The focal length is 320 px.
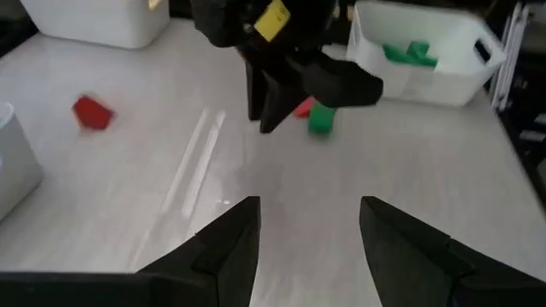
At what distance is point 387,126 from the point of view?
1.406 ft

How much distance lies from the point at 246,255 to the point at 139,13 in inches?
18.77

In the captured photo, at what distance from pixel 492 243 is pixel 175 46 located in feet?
1.641

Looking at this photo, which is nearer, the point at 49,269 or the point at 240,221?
the point at 240,221

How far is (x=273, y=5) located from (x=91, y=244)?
0.252 m

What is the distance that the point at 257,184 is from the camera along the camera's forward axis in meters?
0.344

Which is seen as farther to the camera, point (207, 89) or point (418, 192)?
point (207, 89)

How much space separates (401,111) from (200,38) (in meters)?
0.343

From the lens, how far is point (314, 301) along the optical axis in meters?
0.268

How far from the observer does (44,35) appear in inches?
19.76

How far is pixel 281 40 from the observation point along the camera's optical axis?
0.235 m

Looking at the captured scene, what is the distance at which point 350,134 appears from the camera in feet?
1.349

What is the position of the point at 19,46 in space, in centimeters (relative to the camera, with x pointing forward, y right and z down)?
(47.8, -38.3, -16.2)

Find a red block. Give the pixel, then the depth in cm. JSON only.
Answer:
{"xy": [92, 113], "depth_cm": 39.0}

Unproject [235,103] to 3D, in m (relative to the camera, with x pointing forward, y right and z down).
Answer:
(0.432, -0.051, -0.067)

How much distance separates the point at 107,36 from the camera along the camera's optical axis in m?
0.480

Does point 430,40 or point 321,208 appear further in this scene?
point 430,40

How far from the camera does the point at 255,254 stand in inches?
3.71
